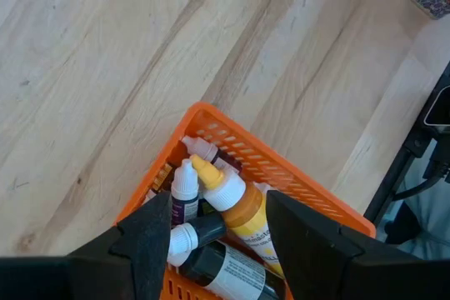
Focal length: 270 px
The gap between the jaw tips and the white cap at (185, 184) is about 6.1 cm.
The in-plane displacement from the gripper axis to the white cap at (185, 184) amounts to 1.5 cm left and 2.1 cm down.
